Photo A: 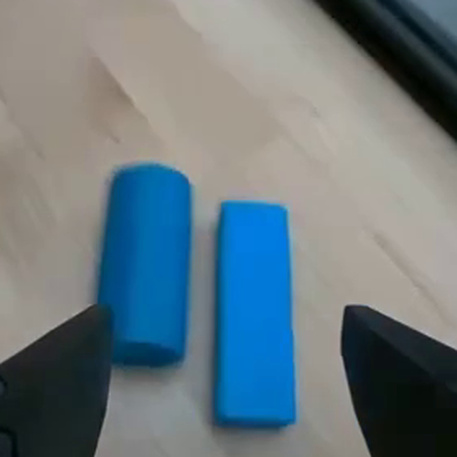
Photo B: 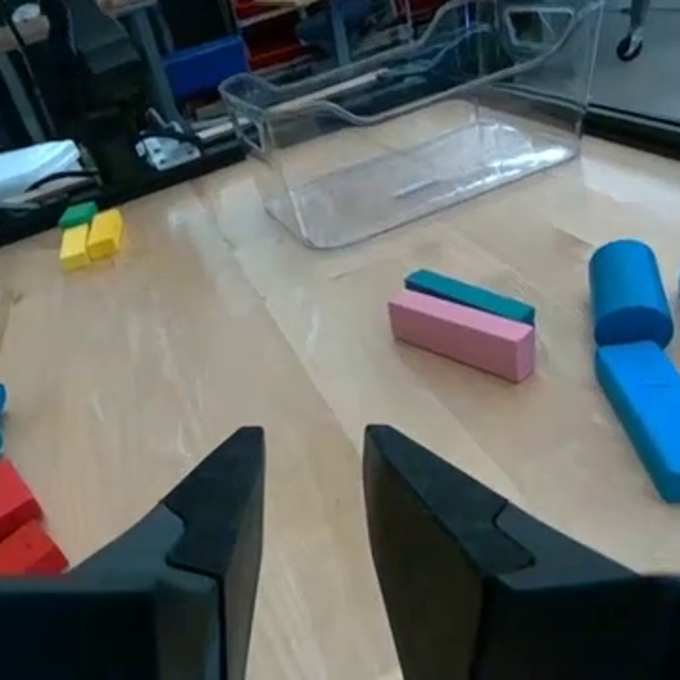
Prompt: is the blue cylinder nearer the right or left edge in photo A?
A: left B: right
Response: A

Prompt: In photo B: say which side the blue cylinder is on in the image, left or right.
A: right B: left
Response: A

